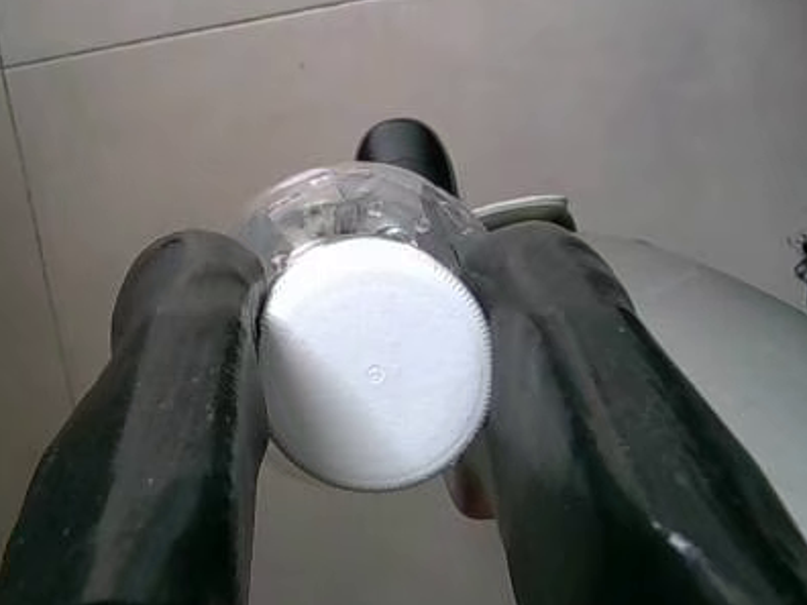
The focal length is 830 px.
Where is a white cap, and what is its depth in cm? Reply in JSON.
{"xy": [373, 341], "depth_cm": 8.6}
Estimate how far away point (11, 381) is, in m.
0.67
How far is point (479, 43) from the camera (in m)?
0.60
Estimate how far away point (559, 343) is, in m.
0.07
